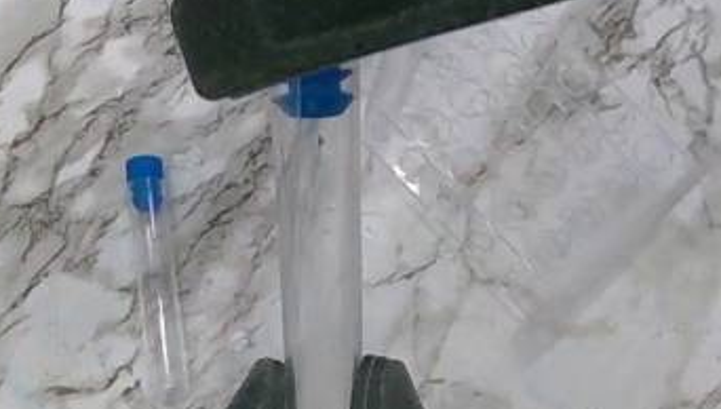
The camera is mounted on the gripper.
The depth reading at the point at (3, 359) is 29.1 cm.
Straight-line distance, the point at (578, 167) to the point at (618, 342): 6.9 cm.
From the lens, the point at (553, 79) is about 36.3 cm away.
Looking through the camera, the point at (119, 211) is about 31.5 cm away.
